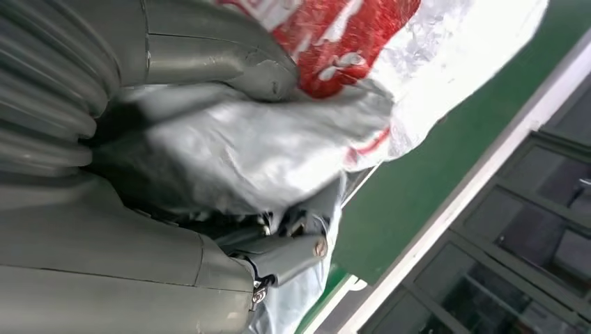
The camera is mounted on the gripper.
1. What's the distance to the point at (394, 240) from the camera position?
around 52.5 cm
